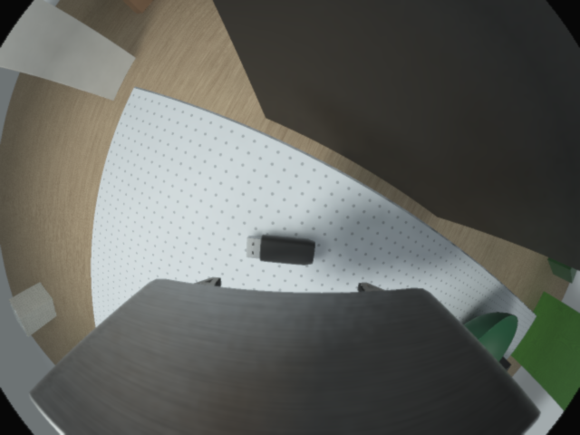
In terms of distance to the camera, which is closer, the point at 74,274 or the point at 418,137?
the point at 418,137

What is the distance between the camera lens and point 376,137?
0.398 m

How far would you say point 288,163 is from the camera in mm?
147

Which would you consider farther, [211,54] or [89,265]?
[89,265]

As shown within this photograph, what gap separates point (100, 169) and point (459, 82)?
130.7 centimetres

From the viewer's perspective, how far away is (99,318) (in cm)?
18.3

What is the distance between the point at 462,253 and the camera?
160mm

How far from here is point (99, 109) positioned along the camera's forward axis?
68.1cm

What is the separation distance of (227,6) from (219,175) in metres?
0.228

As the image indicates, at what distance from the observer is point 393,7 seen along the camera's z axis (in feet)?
0.293

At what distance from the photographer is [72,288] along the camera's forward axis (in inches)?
35.15

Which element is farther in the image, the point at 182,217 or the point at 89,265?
the point at 89,265

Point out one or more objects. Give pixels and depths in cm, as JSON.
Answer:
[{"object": "plug", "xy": [281, 249], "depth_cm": 14.7}]

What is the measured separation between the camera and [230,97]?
2.291 feet

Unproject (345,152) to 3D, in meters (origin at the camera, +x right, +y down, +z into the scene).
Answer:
(0.189, -0.220, 0.669)

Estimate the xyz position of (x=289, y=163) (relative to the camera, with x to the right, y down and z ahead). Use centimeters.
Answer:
(0.0, -3.9, 14.7)

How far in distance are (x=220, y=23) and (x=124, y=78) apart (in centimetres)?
55.9

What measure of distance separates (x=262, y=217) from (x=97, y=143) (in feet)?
3.961
